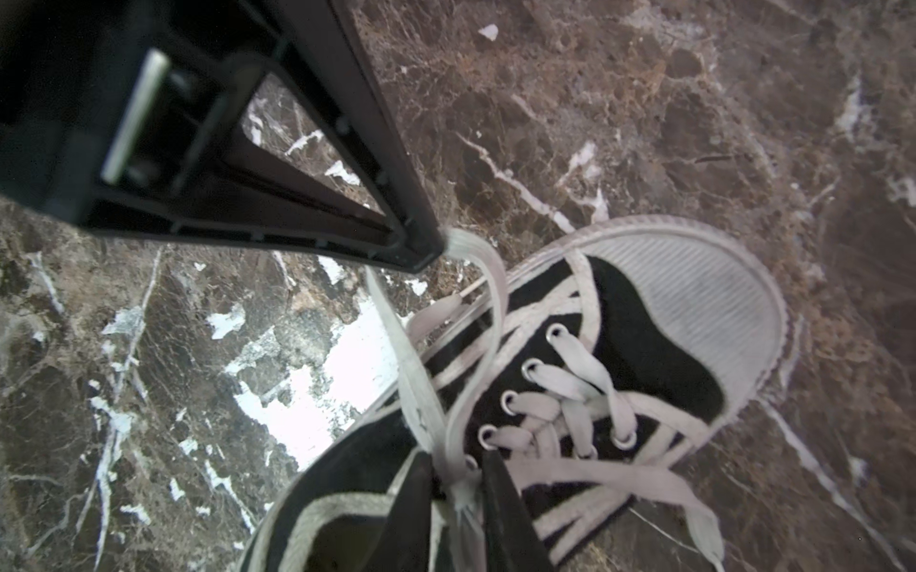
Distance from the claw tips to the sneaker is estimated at 7.0 centimetres.
